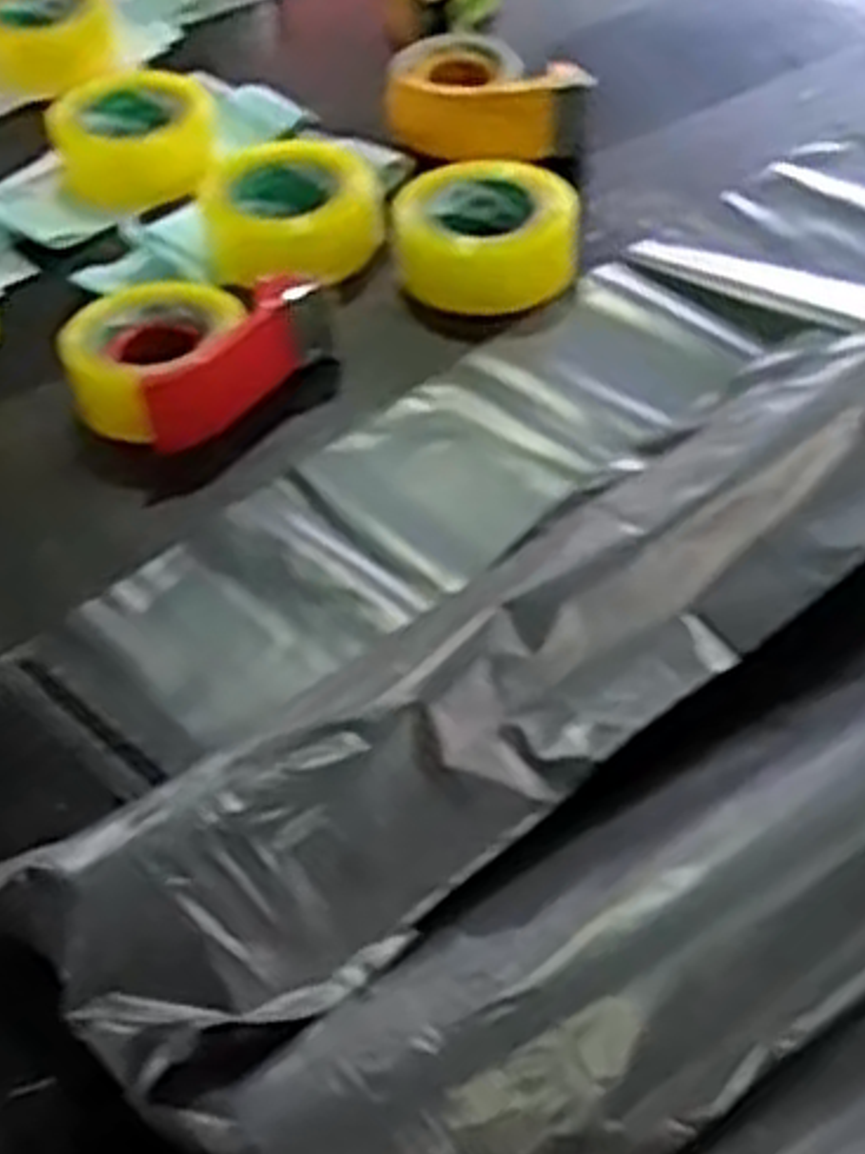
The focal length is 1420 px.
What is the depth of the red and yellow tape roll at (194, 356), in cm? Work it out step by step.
Opposite edges: (60, 363), (332, 341)
True size ≈ 18.6 cm
Size in the image = √((332 − 60)² + (363 − 341)²) = 273 px
Distance = focal length × true size ÷ size in the image = 1420 × 18.6 ÷ 273 = 96.7 cm
